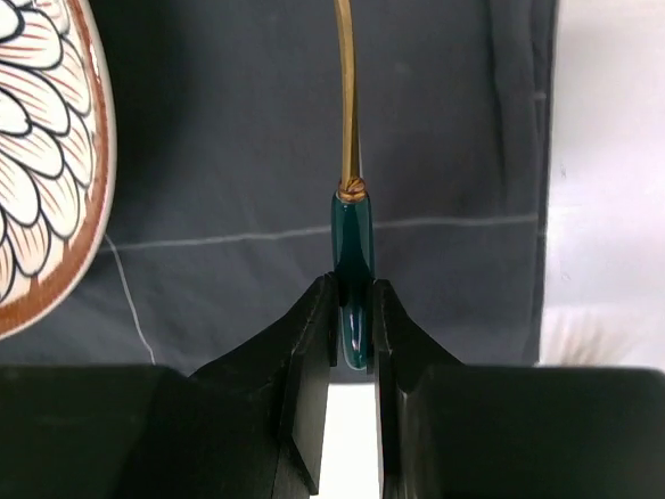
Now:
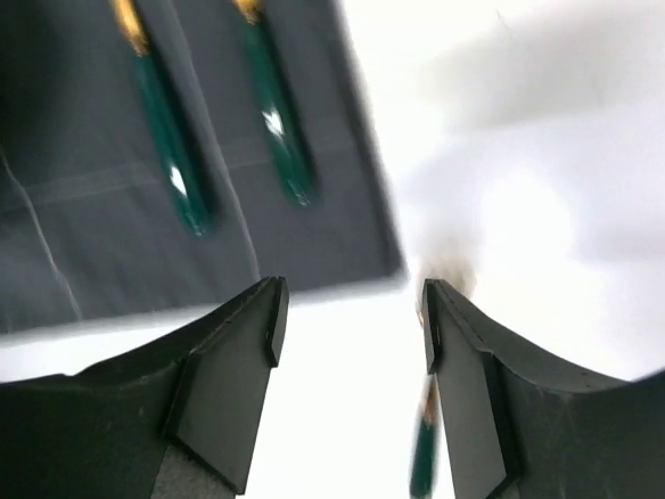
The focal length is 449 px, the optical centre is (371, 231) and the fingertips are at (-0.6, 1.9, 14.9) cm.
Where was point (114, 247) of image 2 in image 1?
[214, 313]
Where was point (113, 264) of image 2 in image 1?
[207, 329]
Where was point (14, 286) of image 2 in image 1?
[79, 343]
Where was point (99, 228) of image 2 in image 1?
[201, 291]
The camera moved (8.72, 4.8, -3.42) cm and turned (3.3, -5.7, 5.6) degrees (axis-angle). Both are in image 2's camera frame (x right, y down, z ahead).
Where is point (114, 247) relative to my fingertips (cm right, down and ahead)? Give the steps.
Match in image 1: (214, 313)
Lens distortion: small
Without the rotation = (214, 313) rotated by (-3.3, 5.7, -5.6) degrees = (271, 350)
Disparity in x = 271 - 114 = 157 px
Pixels from centre = 271 - 371 = -100 px
Depth = (focal length * move right - pixels from centre * move ahead) / disparity = (449 * 8.72 - (-100) * (-3.42)) / 157 = (3915.28 - 342) / 157 = 3573.28 / 157 = 22.8 cm
Right of the camera: about -13.2 cm
Down from the camera: about 0.8 cm
From the fingertips = (right, down, depth) - fingertips = (-13.2, 0.8, 22.8) - (-0.6, 1.9, 14.9) = (-12.6, -1.1, 7.9) cm
If I closed now, would that point be between the fingertips? no
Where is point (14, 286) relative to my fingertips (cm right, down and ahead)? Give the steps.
Match in image 1: (79, 343)
Lens distortion: small
Without the rotation = (79, 343) rotated by (-3.3, 5.7, -5.6) degrees = (147, 389)
Disparity in x = 147 - 14 = 133 px
Pixels from centre = 147 - 371 = -224 px
Depth = (focal length * move right - pixels from centre * move ahead) / disparity = (449 * 8.72 - (-224) * (-3.42)) / 133 = (3915.28 - 766.08) / 133 = 3149.2 / 133 = 23.7 cm
Right of the camera: about -19.2 cm
Down from the camera: about 3.0 cm
From the fingertips = (right, down, depth) - fingertips = (-19.2, 3.0, 23.7) - (-0.6, 1.9, 14.9) = (-18.6, 1.1, 8.8) cm
If I closed now, would that point be between the fingertips? no
